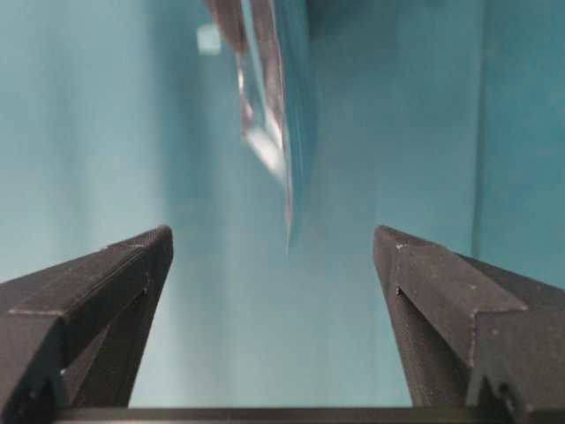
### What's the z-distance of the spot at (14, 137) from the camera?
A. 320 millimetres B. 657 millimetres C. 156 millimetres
A.

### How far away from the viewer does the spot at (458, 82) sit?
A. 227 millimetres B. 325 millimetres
B.

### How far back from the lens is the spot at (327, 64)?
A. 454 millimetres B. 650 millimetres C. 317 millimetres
C.

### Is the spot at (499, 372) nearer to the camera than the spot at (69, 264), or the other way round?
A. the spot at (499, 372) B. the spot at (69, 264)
A.

